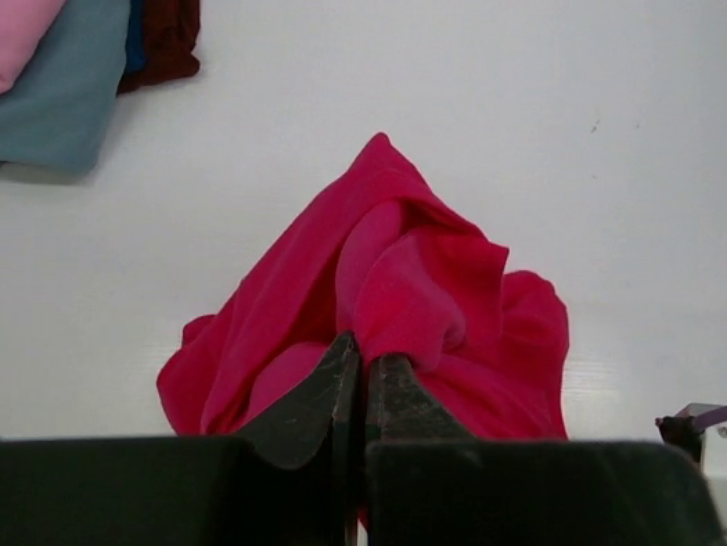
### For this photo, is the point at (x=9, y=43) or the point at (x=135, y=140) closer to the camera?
point at (x=9, y=43)

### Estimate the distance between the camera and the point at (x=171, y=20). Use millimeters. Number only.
476

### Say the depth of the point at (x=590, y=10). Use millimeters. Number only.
550

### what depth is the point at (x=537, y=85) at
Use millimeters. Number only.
520

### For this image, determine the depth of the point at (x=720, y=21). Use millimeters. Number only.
555

